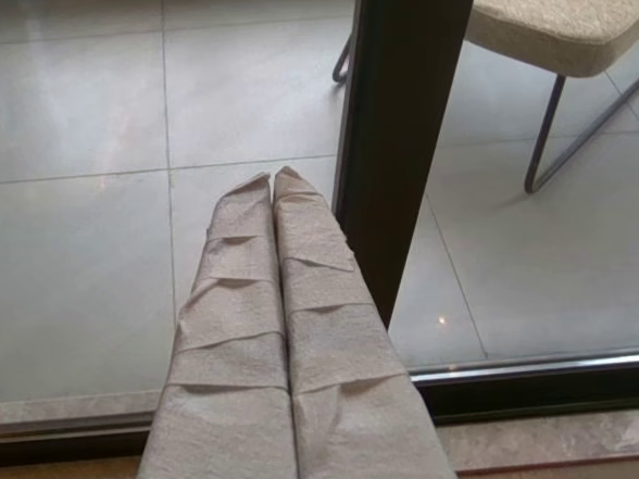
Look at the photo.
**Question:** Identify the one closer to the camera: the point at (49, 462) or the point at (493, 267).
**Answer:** the point at (49, 462)

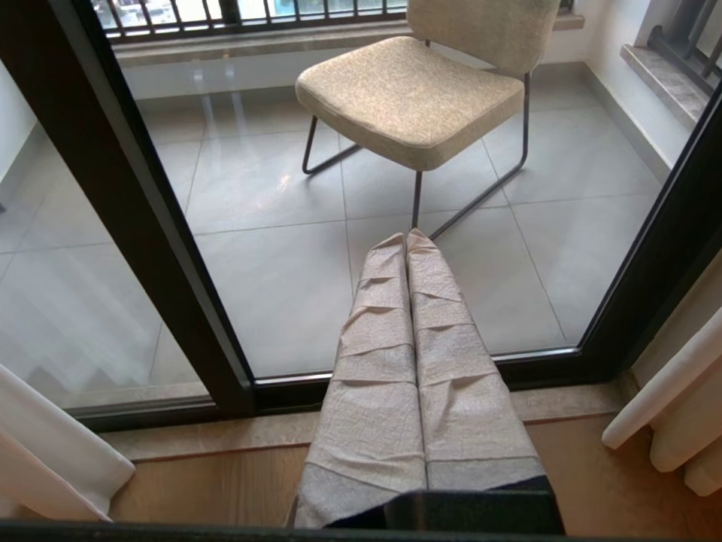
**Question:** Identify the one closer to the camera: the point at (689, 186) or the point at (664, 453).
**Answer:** the point at (689, 186)

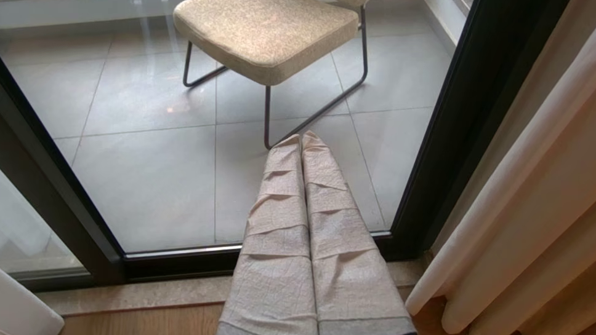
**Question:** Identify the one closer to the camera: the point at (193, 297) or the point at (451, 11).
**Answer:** the point at (193, 297)

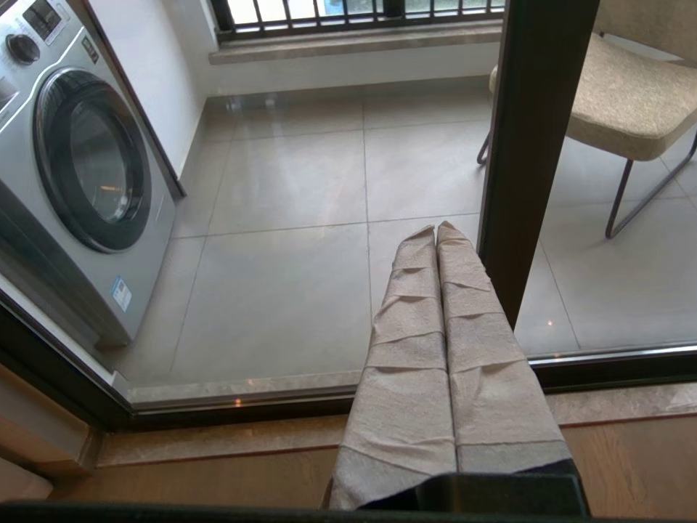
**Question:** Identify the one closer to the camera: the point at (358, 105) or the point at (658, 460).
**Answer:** the point at (658, 460)

